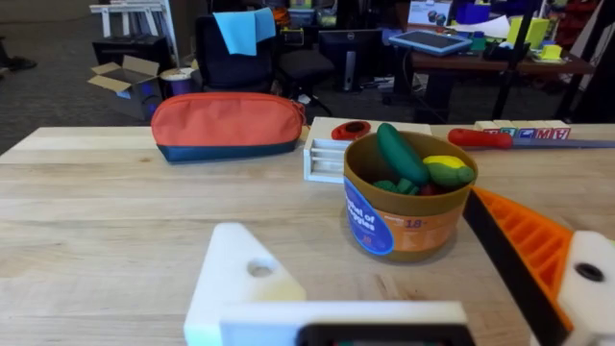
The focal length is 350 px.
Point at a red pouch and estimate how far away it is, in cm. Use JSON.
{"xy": [226, 123], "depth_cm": 54.7}
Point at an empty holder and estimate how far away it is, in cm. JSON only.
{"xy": [323, 161], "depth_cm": 51.5}
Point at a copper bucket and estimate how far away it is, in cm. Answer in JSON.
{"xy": [408, 206], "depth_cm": 32.8}
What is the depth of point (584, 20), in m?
3.369
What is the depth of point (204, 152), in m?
0.555
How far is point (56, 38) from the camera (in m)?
5.166
